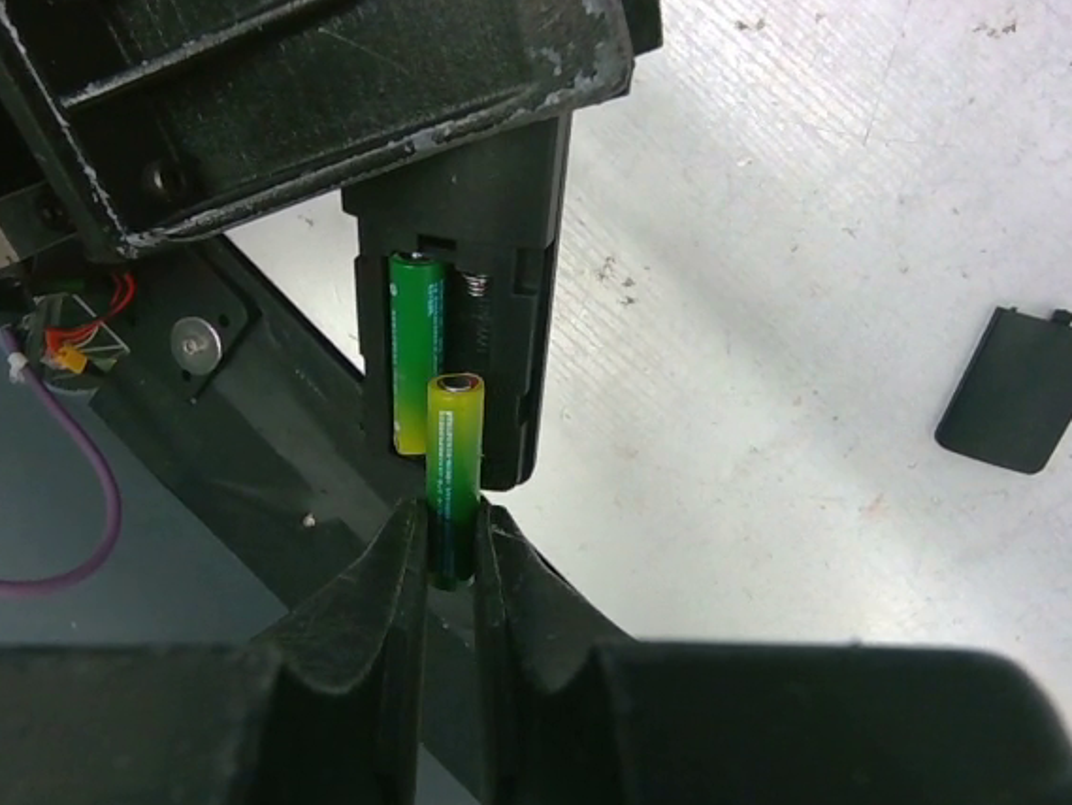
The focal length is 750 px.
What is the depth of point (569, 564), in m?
0.356
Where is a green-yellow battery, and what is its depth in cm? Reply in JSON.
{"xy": [454, 443], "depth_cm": 13.3}
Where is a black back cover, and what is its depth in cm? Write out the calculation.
Pixel: (1007, 391)
Endpoints: (986, 462), (1058, 310)
Apparent size = √((1058 − 986)² + (462 − 310)²) = 168 px
Physical size ≈ 5.9 cm
Depth = focal length × physical size / apparent size = 750 × 5.9 / 168 = 26.3 cm
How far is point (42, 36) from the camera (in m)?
0.104
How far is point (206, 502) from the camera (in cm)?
41.2
